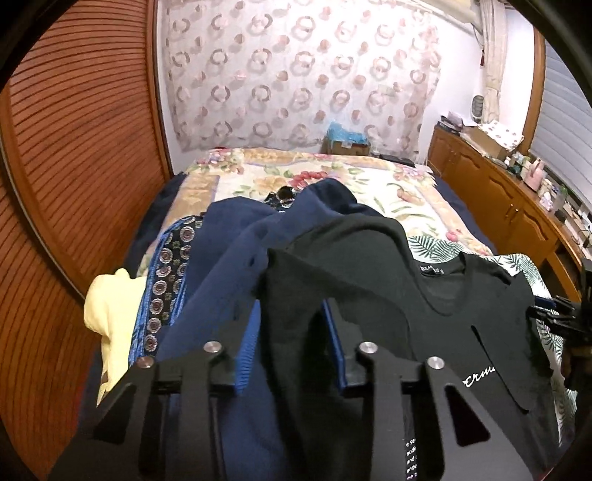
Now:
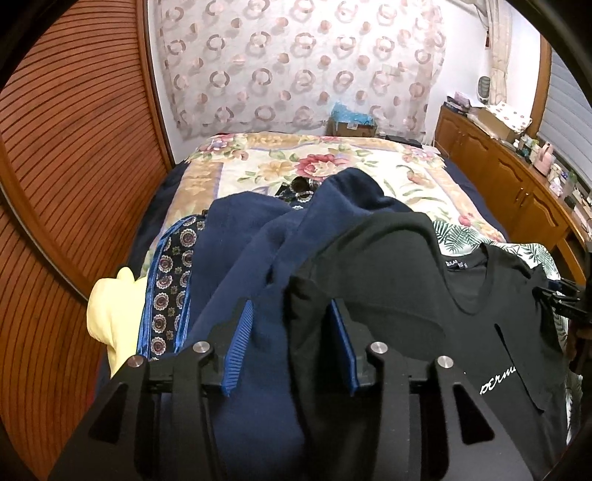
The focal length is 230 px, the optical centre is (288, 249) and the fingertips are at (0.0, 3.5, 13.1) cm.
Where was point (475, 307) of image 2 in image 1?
[451, 309]
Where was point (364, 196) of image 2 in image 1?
[339, 202]
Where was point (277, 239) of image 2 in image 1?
[261, 235]
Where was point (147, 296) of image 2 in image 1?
[148, 283]
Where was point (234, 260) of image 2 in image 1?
[224, 251]
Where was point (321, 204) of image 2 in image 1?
[299, 206]
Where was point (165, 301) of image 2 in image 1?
[163, 287]
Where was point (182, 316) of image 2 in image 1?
[177, 300]
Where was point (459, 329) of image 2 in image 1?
[432, 328]
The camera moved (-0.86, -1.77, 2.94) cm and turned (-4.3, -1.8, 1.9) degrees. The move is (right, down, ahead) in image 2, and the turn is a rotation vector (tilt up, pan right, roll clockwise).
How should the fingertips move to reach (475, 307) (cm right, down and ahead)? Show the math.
Match in image 1: (451, 309)
Lens distortion: too large to triangulate
Depth ≈ 20.1 cm
Right of the camera ≈ 22.4 cm
Down from the camera ≈ 6.9 cm
From the fingertips = (right, down, depth) − fingertips = (22.4, 6.9, 20.1) − (0.0, 3.5, 13.1) = (22.4, 3.4, 7.0) cm
Would the fingertips close on that exact spot? no
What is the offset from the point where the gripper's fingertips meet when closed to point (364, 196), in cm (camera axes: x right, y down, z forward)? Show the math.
Match in image 1: (339, 202)
Lens distortion: too large to triangulate
Depth ≈ 15.7 cm
Right of the camera ≈ 5.5 cm
Down from the camera ≈ -3.9 cm
From the fingertips = (right, down, depth) − fingertips = (5.5, -3.9, 15.7) − (0.0, 3.5, 13.1) = (5.5, -7.4, 2.6) cm
Would the fingertips close on that exact spot? no
